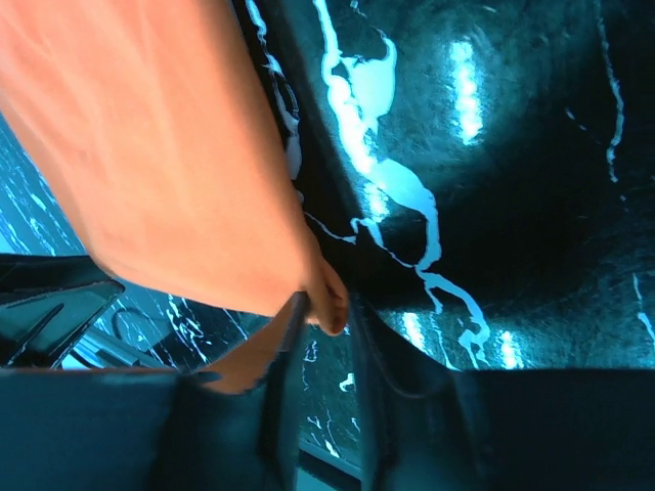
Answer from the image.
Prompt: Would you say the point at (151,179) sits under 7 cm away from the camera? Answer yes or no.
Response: No

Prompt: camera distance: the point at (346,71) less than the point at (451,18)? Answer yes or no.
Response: No

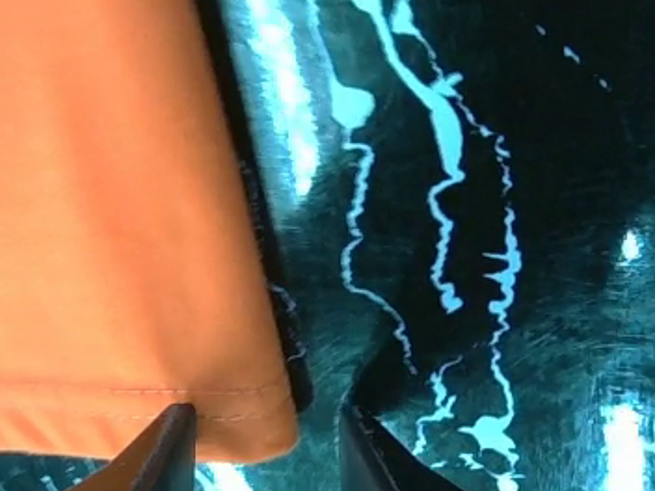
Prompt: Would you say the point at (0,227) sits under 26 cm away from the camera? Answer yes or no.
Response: Yes

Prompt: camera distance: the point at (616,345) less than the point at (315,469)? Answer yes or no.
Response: Yes

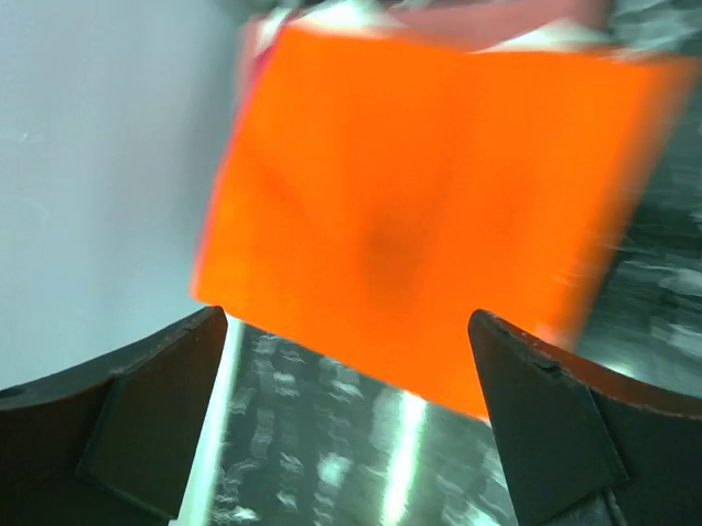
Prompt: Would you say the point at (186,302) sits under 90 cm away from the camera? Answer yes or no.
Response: Yes

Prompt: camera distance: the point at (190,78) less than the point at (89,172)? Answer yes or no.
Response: No

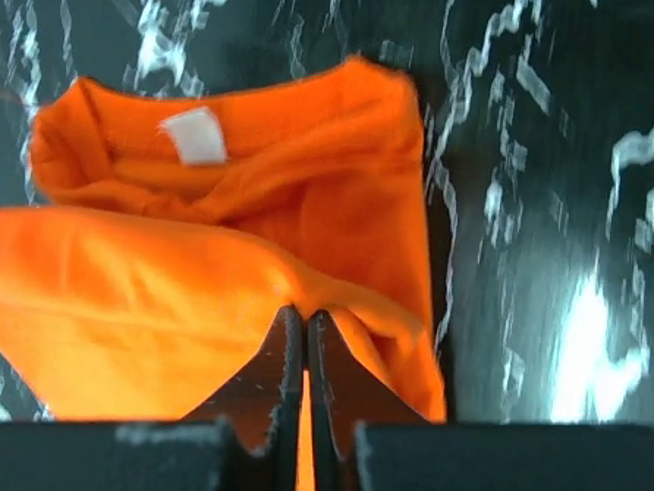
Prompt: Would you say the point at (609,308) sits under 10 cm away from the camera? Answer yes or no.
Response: No

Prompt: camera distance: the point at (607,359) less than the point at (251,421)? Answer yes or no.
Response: No

